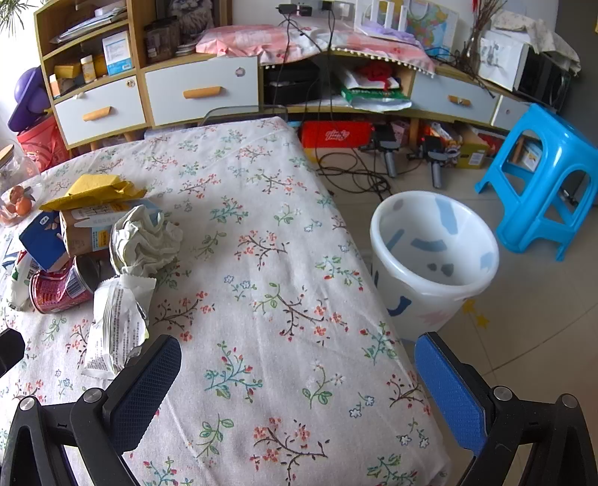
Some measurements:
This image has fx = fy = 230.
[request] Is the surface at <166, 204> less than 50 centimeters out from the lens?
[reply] yes
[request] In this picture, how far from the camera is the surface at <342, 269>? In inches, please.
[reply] 10.8
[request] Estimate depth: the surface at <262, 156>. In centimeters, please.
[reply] 40.7
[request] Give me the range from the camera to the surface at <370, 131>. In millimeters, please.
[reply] 945
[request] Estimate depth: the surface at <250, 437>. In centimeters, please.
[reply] 15.8
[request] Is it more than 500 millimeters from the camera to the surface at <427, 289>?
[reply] no
